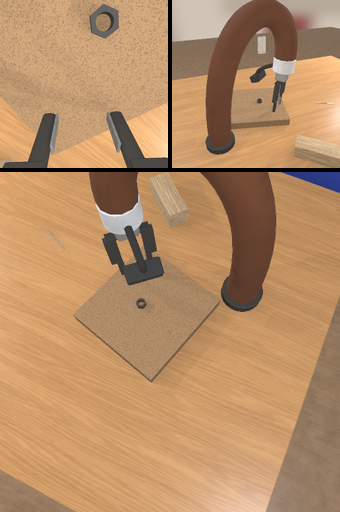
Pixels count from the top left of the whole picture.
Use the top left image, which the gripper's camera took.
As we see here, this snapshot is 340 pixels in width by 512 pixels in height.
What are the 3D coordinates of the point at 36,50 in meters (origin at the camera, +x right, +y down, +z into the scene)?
(-0.040, -0.029, 0.106)

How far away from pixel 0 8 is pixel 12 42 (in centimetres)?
2.5

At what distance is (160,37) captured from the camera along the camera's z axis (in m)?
0.104

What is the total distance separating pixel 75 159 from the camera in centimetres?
19.1

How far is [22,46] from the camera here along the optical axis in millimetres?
105

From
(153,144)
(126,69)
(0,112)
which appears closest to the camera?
(126,69)

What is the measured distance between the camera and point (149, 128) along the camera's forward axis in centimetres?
17.1

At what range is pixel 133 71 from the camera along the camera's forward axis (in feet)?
0.374

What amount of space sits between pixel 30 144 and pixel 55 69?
0.432 ft

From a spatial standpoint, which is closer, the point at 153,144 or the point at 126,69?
the point at 126,69

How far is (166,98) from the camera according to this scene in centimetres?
12.4

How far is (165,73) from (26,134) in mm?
181

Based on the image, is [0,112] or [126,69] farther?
[0,112]

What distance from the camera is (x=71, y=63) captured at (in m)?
0.111

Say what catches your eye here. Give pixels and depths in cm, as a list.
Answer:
- box [78,62]: 11.0 cm
- nut [113,18]: 9.1 cm

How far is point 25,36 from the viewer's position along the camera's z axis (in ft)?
0.335

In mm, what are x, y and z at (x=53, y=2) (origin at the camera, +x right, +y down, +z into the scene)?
(-23, -61, 94)

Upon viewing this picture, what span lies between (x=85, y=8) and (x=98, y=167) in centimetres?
21.2
